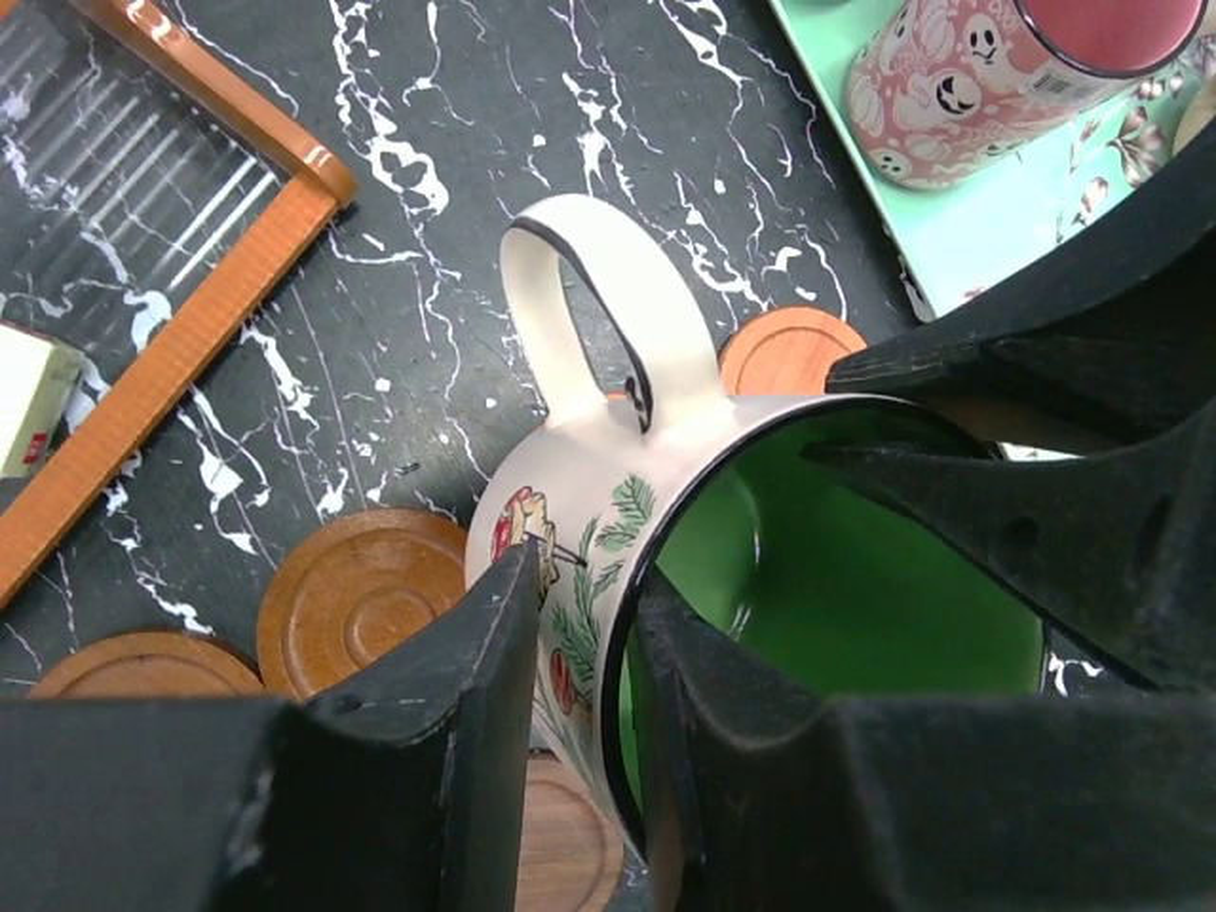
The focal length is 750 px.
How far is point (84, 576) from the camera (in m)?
0.311
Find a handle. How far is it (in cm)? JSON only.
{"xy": [627, 270], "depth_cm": 13.4}
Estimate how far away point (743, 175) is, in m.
0.368
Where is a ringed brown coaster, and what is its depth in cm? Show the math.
Pixel: (373, 574)
Edges: (259, 655), (451, 522)
Apparent span = √((451 - 259)² + (655 - 522)²) = 234 px
Physical span ≈ 9.7 cm
Distance from the camera = focal length × physical span / apparent span = 750 × 9.7 / 234 = 31.1 cm
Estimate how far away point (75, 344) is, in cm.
31.0
